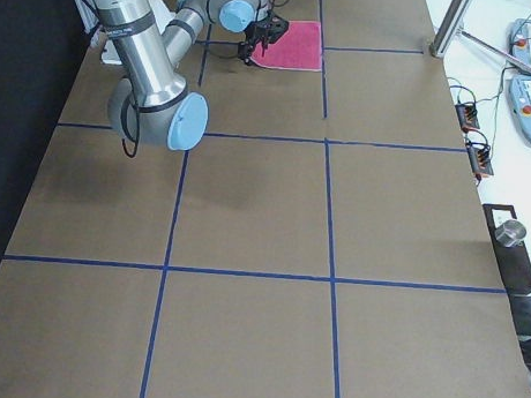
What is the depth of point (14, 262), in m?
1.026
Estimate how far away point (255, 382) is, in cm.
88.1
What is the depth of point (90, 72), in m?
1.391
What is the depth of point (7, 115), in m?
1.169
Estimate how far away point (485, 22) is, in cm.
170.6
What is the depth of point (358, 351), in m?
0.914
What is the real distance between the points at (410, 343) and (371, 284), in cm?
14.3
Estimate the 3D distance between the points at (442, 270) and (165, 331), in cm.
66.4
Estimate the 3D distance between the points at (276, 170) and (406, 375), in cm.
56.8
